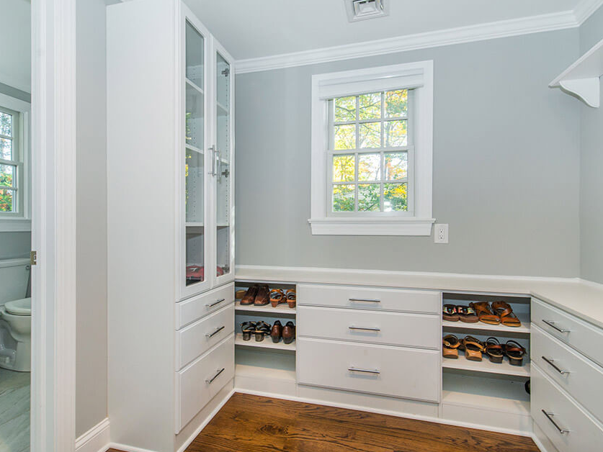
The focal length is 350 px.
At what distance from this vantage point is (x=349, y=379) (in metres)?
2.15

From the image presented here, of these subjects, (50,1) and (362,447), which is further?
(362,447)

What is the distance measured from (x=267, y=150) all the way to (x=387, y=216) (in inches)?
40.3

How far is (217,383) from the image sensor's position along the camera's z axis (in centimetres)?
206

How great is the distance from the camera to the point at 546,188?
2.25 meters

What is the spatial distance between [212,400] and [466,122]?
7.84ft

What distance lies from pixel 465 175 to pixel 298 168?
1.14m

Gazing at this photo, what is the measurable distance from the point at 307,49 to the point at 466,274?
6.34 ft

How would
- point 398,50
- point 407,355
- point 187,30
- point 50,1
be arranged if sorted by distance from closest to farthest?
point 50,1 → point 187,30 → point 407,355 → point 398,50

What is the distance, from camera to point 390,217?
247 centimetres

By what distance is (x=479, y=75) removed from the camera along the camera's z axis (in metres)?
2.34

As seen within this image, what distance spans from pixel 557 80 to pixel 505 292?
1191mm

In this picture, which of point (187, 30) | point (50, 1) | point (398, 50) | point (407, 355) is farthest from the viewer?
point (398, 50)

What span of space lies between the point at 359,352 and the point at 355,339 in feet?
0.26

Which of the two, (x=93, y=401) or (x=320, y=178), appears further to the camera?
(x=320, y=178)

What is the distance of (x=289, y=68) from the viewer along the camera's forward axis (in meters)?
2.62

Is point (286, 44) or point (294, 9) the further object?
point (286, 44)

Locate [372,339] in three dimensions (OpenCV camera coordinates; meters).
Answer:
(0.42, 0.68, 2.10)

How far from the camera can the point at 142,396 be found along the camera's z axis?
1676 millimetres

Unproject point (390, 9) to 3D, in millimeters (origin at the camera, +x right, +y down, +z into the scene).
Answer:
(530, -1301, 2104)

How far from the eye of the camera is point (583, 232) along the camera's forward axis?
7.12 feet

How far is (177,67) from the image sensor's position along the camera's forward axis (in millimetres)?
1622

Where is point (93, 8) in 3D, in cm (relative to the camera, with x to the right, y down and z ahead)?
(-101, -105, 162)
